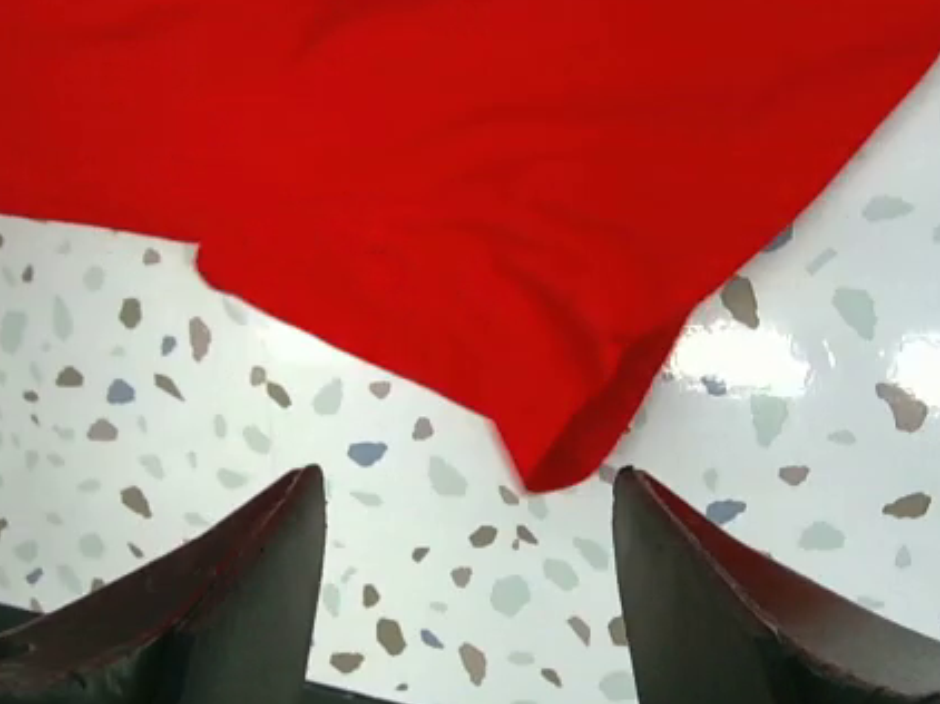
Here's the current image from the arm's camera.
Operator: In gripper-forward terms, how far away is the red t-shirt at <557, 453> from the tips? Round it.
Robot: Around 11 cm
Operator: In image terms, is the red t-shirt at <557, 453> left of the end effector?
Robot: No
